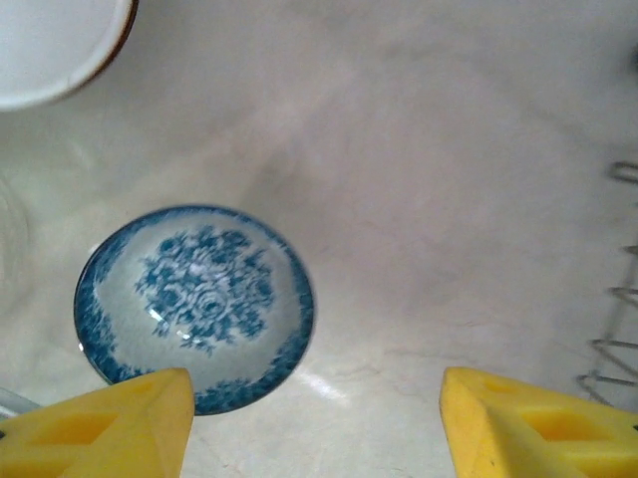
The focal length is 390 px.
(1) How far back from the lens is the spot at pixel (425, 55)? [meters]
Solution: 0.227 m
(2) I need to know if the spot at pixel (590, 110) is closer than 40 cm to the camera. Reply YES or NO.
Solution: YES
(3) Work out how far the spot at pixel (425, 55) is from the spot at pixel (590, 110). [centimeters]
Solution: 12.0 cm
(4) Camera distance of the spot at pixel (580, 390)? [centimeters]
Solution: 32.3 cm
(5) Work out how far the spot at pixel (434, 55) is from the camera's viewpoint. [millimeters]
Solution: 228 mm
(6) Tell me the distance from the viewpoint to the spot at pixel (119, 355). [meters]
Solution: 0.199 m
